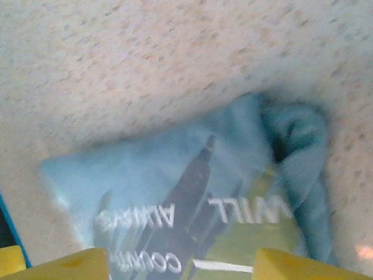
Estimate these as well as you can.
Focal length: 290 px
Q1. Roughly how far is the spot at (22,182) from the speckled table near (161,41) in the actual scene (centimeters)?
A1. approx. 36.4 cm

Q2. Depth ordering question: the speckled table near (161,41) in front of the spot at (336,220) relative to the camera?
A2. no

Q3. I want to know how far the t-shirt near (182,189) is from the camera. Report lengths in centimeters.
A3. approx. 15.9 cm

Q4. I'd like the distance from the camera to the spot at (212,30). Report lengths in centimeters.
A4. approx. 14.7 cm

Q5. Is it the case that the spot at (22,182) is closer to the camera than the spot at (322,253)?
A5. no

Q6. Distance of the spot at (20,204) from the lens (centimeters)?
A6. approx. 47.1 cm

